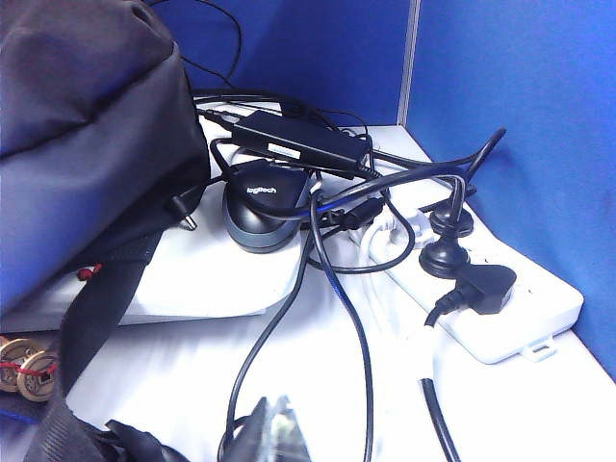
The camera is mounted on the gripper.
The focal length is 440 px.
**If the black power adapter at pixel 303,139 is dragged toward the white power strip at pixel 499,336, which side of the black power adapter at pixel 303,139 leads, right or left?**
right

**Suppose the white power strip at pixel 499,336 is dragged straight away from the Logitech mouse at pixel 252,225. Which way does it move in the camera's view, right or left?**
right

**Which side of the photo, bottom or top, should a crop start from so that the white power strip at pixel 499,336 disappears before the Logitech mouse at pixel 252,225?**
bottom

